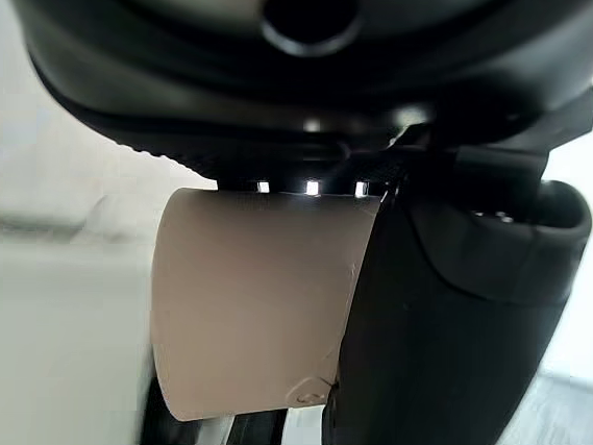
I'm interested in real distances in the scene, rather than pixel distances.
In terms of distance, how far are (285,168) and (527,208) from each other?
5.6cm

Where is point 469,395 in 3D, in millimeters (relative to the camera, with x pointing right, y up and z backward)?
(39, -39, -67)

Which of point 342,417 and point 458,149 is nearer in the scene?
point 458,149

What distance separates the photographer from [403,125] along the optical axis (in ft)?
0.201

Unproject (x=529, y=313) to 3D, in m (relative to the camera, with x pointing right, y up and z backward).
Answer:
(0.049, -0.019, -0.062)

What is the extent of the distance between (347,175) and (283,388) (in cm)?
6.2

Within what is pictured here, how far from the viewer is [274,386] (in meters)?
0.088

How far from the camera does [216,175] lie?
9.4 centimetres

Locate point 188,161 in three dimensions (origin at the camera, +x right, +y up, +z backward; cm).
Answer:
(-2.5, 1.4, -7.8)

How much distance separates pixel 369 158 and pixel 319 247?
0.104 ft

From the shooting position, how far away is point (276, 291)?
9.0 cm

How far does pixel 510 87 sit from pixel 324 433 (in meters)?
0.100

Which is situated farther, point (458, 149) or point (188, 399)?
point (188, 399)

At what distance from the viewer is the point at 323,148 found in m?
0.065

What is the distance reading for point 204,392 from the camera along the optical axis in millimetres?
88

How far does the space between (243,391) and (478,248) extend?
72 millimetres

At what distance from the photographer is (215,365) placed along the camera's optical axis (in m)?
0.088

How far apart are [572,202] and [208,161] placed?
83 mm

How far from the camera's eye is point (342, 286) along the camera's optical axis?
0.090 metres

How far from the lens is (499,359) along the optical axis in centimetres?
6.5
